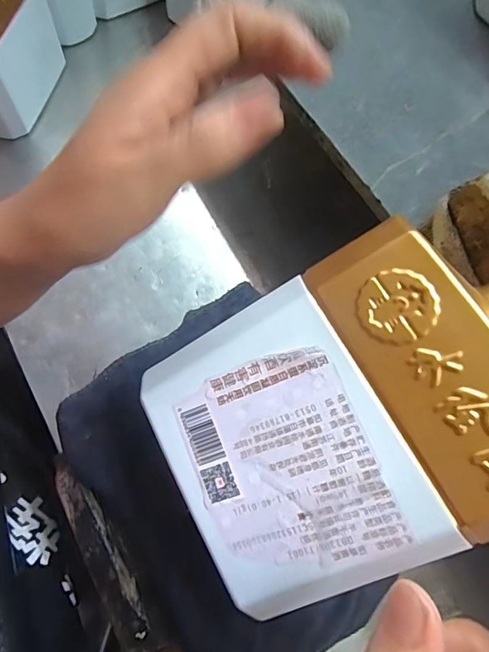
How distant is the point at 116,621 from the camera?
0.229 metres

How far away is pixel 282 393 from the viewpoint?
18.6 cm

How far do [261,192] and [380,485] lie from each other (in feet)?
1.005

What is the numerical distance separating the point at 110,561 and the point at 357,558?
13.1 centimetres

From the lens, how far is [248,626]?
212mm

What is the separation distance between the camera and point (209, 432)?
0.641 feet

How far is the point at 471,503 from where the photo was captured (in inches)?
6.58

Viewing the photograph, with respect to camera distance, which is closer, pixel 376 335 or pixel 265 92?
pixel 265 92

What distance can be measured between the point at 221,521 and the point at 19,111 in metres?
0.385

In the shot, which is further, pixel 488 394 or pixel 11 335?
pixel 11 335

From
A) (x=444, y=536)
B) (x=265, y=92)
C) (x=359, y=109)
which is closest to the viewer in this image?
(x=265, y=92)

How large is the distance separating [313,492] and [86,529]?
13.1 centimetres

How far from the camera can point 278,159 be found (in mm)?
404

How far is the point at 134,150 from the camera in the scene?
0.153 m

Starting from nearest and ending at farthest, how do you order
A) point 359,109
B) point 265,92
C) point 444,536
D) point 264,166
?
point 265,92
point 444,536
point 359,109
point 264,166

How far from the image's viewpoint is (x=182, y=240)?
38.8cm

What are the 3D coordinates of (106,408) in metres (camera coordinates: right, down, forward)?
(-0.079, 0.045, 0.248)

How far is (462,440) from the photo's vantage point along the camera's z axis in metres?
0.167

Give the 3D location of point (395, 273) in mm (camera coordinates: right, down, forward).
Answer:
(53, -21, 172)

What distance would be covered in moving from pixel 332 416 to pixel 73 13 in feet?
1.483

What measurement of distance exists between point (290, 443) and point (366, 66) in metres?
0.253

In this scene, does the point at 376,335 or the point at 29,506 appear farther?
the point at 29,506

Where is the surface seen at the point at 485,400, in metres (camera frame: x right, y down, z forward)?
(0.077, 0.023, 0.164)
